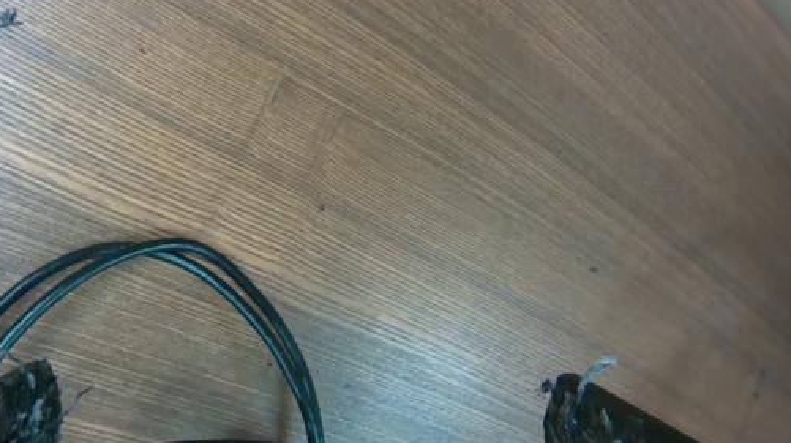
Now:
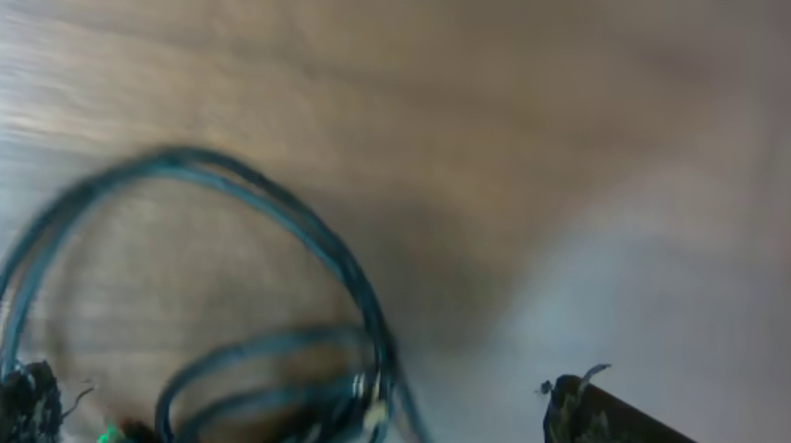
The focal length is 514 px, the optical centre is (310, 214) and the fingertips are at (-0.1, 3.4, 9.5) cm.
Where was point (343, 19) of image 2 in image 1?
[362, 170]
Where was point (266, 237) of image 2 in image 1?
[238, 338]
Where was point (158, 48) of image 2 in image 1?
[198, 148]
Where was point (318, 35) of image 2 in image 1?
[337, 178]
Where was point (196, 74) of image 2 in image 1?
[223, 180]
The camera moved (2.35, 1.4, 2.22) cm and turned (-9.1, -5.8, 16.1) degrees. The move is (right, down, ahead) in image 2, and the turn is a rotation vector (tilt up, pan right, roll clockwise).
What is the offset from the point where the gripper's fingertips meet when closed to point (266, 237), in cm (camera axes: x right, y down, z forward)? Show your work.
Match in image 1: (238, 338)
Lens distortion: small
With the camera's turn undone = (238, 338) rotated by (9.1, 5.8, -16.1) degrees = (316, 262)
Parallax in x = 316 - 266 = 50 px
Pixels from centre = 316 - 310 = 6 px
Depth = (focal length · move right - pixels from centre · move ahead) / parallax = (514 · 2.35 - 6 · 2.22) / 50 = (1207.9 - 13.32) / 50 = 1194.58 / 50 = 23.9 cm
Right of the camera = (x - centre x) · depth / focal length = (266 - 310) · 23.9 / 514 = -2.0 cm
Down from the camera = (y - centre y) · depth / focal length = (237 - 214) · 23.9 / 514 = 1.1 cm
Offset = (right, down, depth) - fingertips = (-2.0, 1.1, 23.9) - (-0.1, 3.4, 9.5) = (-1.9, -2.3, 14.4) cm
Would closing now pinch that exact spot? no
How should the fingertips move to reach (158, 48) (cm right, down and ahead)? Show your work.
Match in image 1: (198, 148)
Lens distortion: small
With the camera's turn undone = (198, 148) rotated by (9.1, 5.8, -16.1) degrees = (223, 93)
Parallax in x = 223 - 158 = 65 px
Pixels from centre = 223 - 310 = -87 px
Depth = (focal length · move right - pixels from centre · move ahead) / parallax = (514 · 2.35 - (-87) · 2.22) / 65 = (1207.9 - (-193.14)) / 65 = 1401.04 / 65 = 21.6 cm
Right of the camera = (x - centre x) · depth / focal length = (158 - 310) · 21.6 / 514 = -6.4 cm
Down from the camera = (y - centre y) · depth / focal length = (48 - 214) · 21.6 / 514 = -7.0 cm
Offset = (right, down, depth) - fingertips = (-6.4, -7.0, 21.6) - (-0.1, 3.4, 9.5) = (-6.3, -10.4, 12.1) cm
Would closing now pinch that exact spot? no
